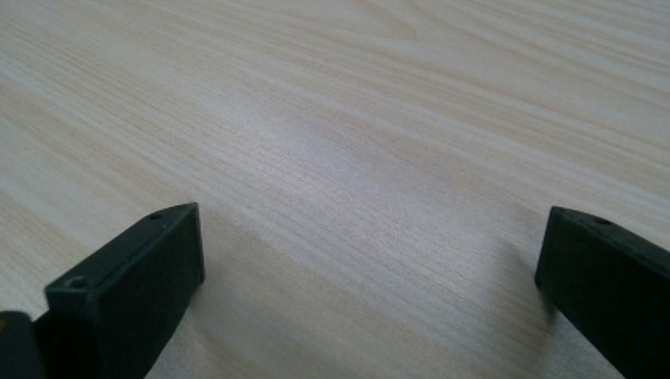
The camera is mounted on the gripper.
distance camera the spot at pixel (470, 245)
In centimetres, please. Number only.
10.4
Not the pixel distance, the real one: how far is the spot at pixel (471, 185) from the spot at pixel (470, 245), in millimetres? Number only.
21
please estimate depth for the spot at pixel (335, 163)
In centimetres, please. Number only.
11.6
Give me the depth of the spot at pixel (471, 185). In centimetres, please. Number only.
11.3
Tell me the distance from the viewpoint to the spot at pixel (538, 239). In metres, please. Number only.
0.105
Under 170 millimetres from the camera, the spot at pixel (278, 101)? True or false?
True.
